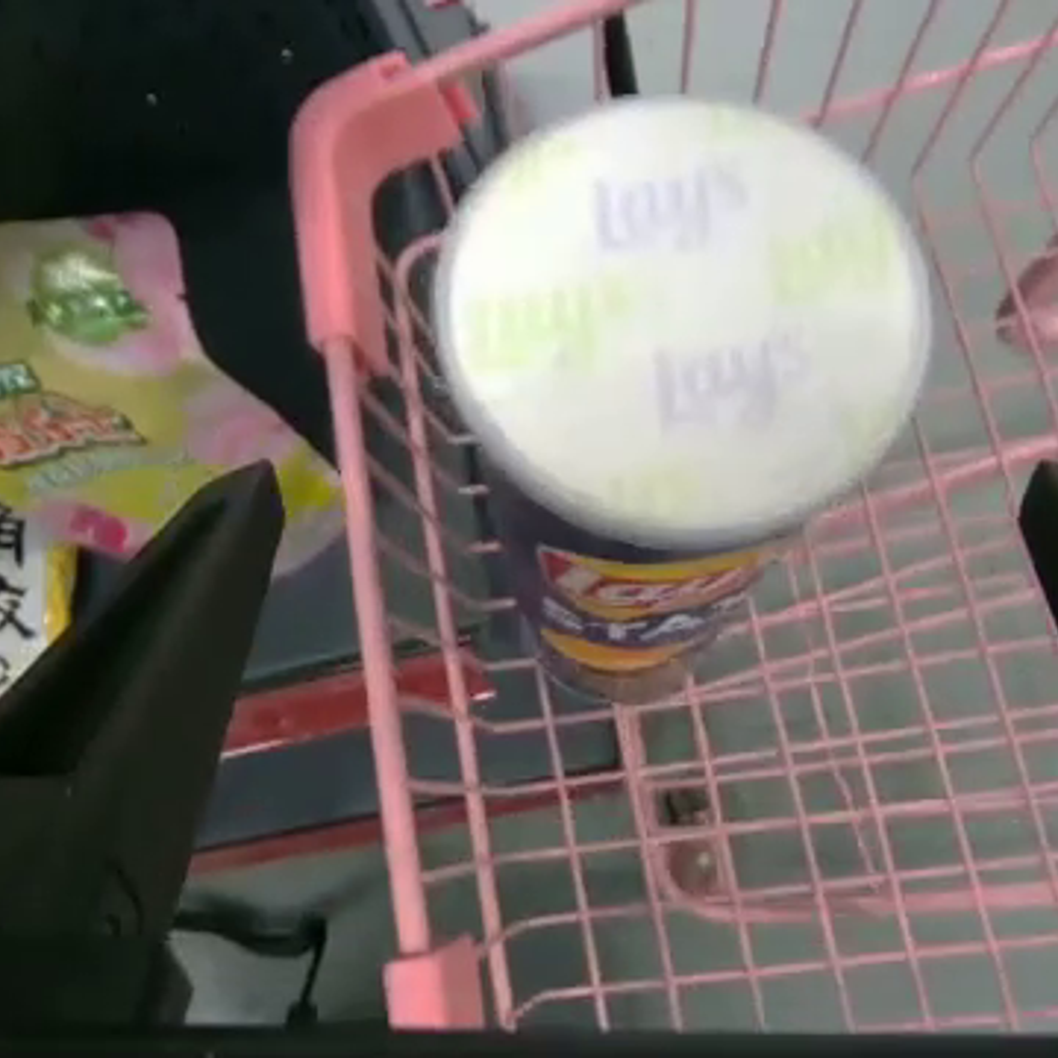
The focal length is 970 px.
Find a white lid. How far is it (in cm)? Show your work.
Location: (683, 292)
Edges: (436, 321), (927, 321)
Size in pixels = 927 - 436 = 491 px
Physical size ≈ 6.6 cm
Depth = focal length · physical size / size in pixels = 970 · 6.6 / 491 = 13.0 cm
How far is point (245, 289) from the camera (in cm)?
51.6
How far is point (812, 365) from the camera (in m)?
0.128
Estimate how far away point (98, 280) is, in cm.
30.5
